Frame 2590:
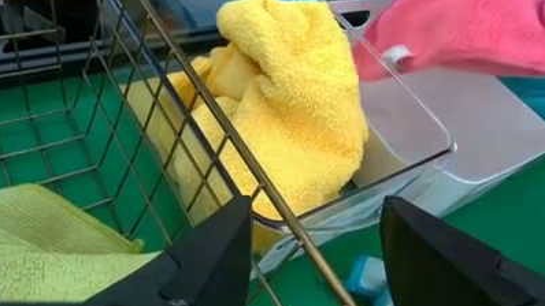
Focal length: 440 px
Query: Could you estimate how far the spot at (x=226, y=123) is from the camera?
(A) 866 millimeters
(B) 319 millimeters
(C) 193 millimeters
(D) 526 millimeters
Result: C
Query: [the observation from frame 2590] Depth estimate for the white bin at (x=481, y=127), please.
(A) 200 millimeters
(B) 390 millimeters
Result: B
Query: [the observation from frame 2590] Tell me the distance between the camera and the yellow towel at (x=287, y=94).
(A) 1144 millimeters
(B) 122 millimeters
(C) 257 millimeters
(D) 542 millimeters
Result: C
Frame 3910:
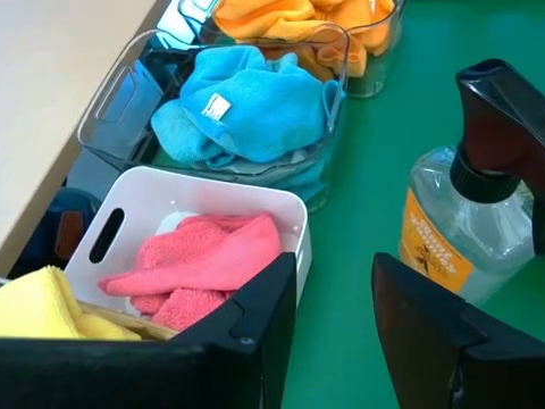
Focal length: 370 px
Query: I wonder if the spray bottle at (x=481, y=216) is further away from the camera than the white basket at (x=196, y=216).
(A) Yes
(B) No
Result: B
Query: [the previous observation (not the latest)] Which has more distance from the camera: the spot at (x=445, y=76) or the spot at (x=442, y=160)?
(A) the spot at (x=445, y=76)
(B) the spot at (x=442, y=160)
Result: A
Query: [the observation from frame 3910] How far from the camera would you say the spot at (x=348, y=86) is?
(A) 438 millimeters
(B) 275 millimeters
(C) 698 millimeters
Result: A
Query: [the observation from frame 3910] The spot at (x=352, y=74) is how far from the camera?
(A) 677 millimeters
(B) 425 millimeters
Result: B
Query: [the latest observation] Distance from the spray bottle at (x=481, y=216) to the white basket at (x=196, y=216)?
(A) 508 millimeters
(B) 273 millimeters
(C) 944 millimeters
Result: B
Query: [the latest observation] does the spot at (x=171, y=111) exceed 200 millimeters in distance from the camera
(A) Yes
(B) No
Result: A
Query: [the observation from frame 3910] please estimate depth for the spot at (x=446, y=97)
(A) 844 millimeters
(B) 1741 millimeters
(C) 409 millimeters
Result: C
